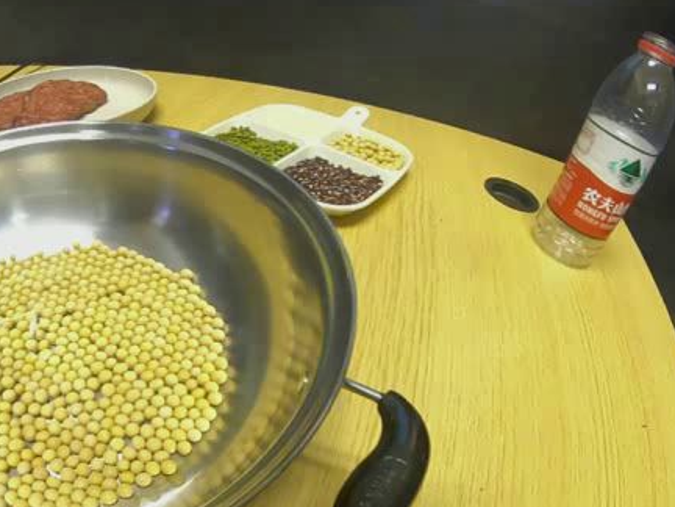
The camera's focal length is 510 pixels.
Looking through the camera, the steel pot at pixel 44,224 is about 24.7 centimetres away.
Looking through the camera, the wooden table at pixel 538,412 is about 25.9 centimetres away.
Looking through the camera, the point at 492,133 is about 60.6 centimetres away.
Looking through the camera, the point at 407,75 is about 58.4 centimetres away.
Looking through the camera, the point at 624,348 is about 32.3 centimetres away.
